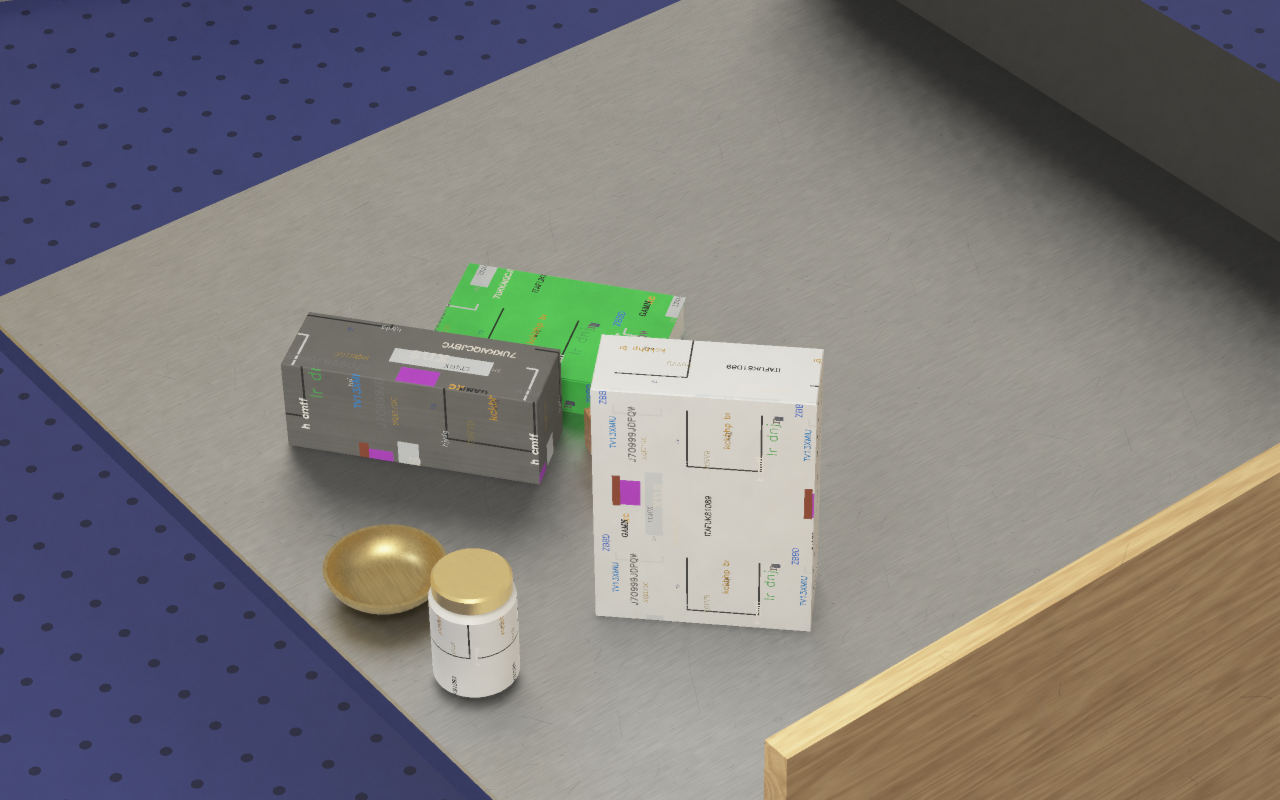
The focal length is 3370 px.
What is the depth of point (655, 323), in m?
2.676
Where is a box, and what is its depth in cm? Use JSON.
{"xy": [706, 481], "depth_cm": 236.6}
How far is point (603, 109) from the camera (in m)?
2.968
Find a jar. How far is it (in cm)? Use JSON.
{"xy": [474, 623], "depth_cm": 234.3}
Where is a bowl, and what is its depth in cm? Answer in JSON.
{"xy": [382, 568], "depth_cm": 249.7}
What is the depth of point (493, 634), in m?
2.354
